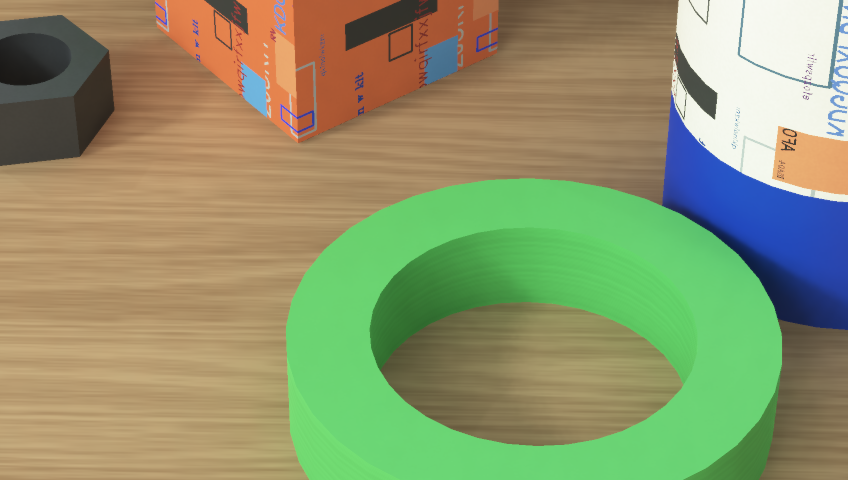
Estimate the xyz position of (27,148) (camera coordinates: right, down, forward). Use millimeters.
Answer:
(-105, -24, 654)

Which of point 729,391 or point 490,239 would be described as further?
point 490,239

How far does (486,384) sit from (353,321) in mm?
40

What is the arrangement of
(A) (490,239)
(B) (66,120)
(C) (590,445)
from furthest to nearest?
1. (B) (66,120)
2. (A) (490,239)
3. (C) (590,445)

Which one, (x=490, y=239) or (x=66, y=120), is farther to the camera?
(x=66, y=120)

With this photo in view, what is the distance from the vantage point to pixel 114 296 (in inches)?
24.22

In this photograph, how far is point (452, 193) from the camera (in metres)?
0.609

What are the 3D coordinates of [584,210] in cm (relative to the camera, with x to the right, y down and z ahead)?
(3.9, -0.7, 60.4)

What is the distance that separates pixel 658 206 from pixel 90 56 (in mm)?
162

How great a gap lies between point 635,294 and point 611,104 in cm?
9.5

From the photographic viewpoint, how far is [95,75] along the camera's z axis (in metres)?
0.657

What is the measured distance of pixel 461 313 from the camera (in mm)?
611

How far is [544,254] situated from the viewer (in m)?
0.604

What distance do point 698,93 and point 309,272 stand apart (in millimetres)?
103

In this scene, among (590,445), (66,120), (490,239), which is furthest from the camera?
(66,120)

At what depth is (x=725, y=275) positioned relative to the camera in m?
0.585

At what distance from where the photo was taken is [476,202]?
1.989ft

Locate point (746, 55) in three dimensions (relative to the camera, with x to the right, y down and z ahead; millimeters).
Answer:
(75, -43, 570)

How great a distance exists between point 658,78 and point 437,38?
0.064 metres

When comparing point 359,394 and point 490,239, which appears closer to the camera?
point 359,394

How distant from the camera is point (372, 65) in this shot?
666 millimetres

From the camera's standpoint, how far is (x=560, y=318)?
60.9 cm

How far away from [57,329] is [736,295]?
0.166 m
